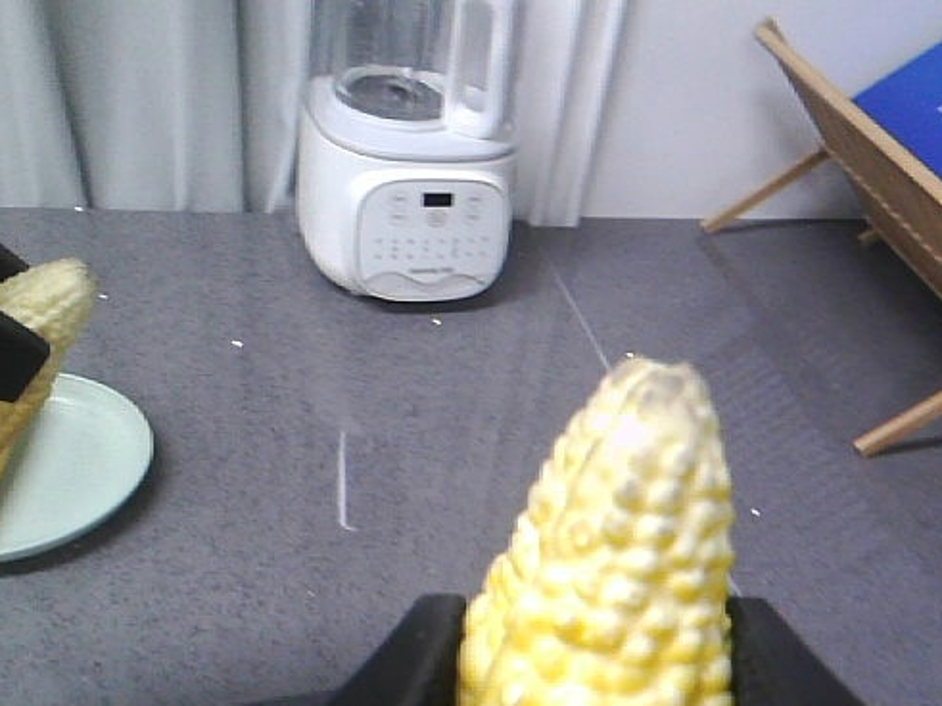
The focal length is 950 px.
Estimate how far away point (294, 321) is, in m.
0.90
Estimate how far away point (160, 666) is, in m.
0.59
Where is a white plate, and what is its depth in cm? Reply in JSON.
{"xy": [83, 455], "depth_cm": 69.9}
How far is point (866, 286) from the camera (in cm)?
117.5
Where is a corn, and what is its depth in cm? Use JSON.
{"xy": [593, 699], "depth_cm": 9.5}
